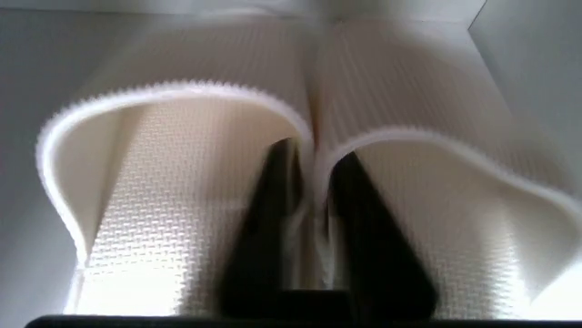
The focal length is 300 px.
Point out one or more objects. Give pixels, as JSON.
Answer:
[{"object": "white slippers", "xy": [173, 190]}]

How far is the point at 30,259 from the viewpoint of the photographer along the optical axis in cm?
15.3
